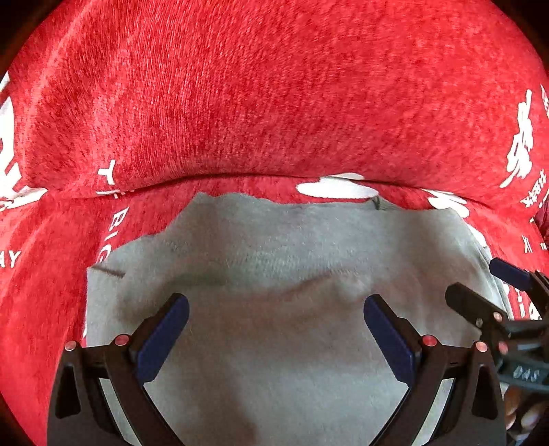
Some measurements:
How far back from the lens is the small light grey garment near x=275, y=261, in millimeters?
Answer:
Around 165mm.
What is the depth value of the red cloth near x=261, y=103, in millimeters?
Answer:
It's about 122mm away.
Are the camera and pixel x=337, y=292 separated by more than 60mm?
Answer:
yep
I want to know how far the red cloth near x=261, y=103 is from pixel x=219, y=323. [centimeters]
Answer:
That's roughly 15.3cm.
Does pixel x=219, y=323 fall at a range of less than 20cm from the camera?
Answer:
yep
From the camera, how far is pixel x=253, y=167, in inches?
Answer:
Depth: 7.3in.
